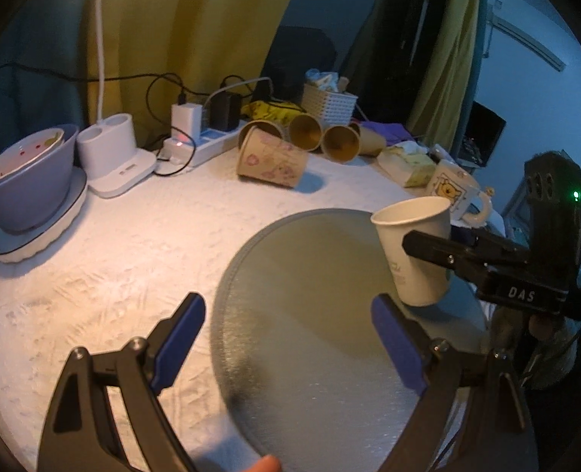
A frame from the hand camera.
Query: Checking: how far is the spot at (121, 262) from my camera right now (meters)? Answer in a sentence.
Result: The camera depth at the spot at (121, 262) is 0.168 m.
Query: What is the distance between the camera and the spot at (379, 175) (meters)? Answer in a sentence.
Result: The spot at (379, 175) has a depth from the camera of 0.419 m.
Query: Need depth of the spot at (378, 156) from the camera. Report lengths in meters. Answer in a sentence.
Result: From the viewpoint of this photo, the spot at (378, 156) is 0.440 m away.
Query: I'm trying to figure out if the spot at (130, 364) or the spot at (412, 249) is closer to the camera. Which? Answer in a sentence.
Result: Comparing how far the spot at (130, 364) and the spot at (412, 249) are from the camera, the nearer is the spot at (130, 364).
